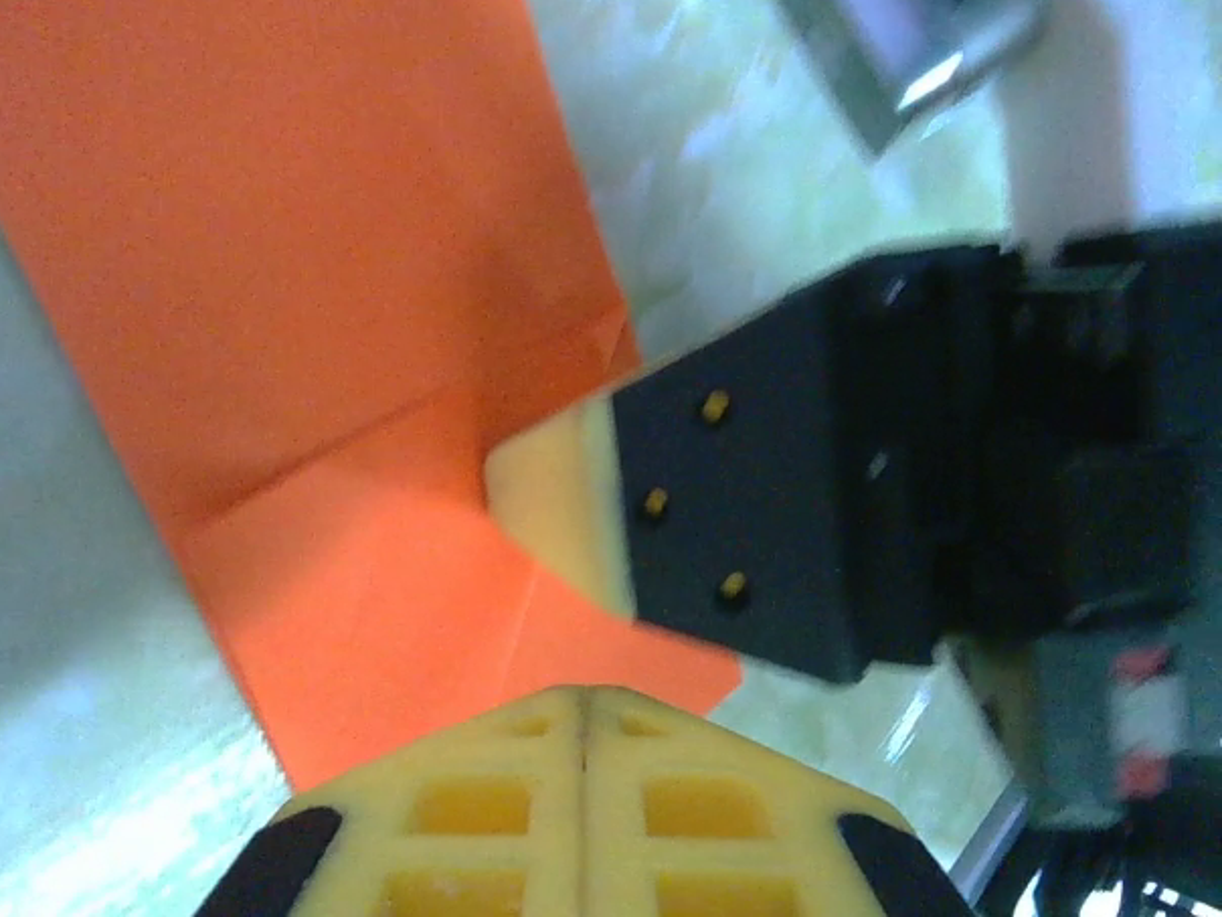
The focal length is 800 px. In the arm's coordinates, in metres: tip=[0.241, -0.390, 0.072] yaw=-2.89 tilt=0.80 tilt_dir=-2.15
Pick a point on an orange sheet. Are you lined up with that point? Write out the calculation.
Orange sheet: pixel (276, 173)
Where the gripper would land if lowered straight down: (391, 595)
Error right in the picture ≈ -0.022 m
Error up in the picture ≈ 0.071 m
Picture right, in the arm's axes = (cos(yaw), sin(yaw)) = (cos(-2.89), sin(-2.89)) = (-0.969, -0.249)
Picture up, in the arm's axes = (-sin(yaw), cos(yaw)) = (0.249, -0.969)
Move = error right × picture right + error up × picture up = -0.022 × (-0.969, -0.249) + 0.071 × (0.249, -0.969) = (0.039, -0.063) m
New position = tip + move = (0.241, -0.390) + (0.039, -0.063) = (0.280, -0.453) m
Distance to move = √(0.039² + (-0.063)²) = 0.074 m
Lined up (within 0.02 m)? 0.074 ≥ 0.02, so no
